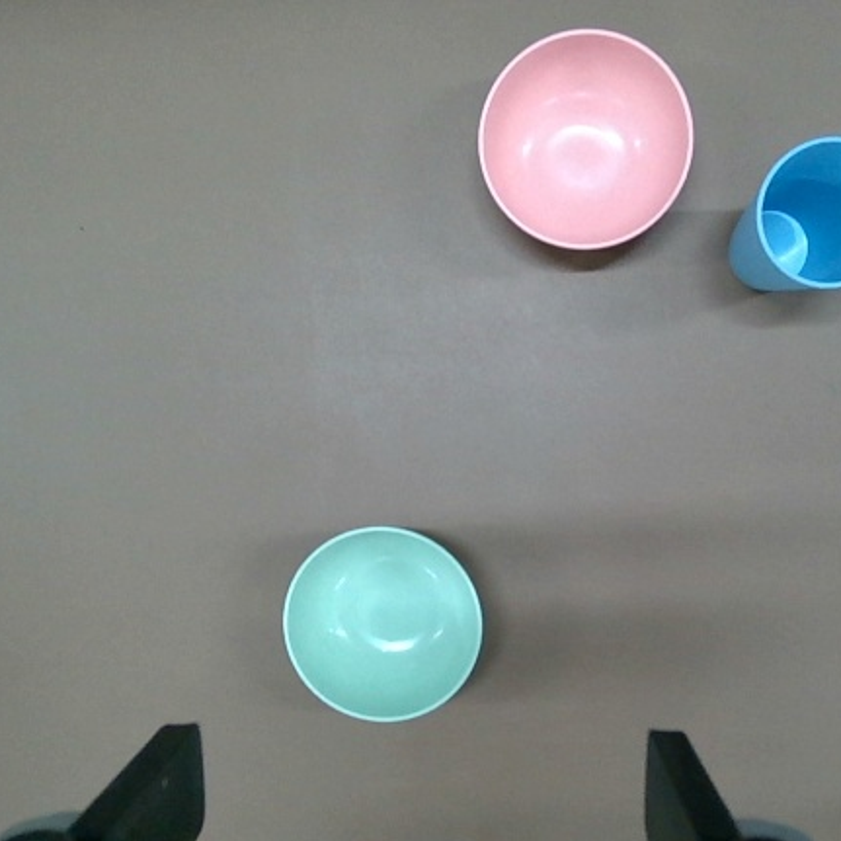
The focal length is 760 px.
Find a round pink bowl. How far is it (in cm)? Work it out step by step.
Location: (586, 121)
Edge pixels: (479, 139), (691, 139)
Size in pixels = 691 - 479 = 212 px
Physical size ~ 13.6 cm
Depth = focal length * physical size / size in pixels = 760 * 13.6 / 212 = 48.8 cm
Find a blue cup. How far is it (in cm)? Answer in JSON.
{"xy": [824, 219], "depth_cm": 49.3}
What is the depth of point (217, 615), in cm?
57.0
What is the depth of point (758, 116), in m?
0.523
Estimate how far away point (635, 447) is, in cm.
54.5
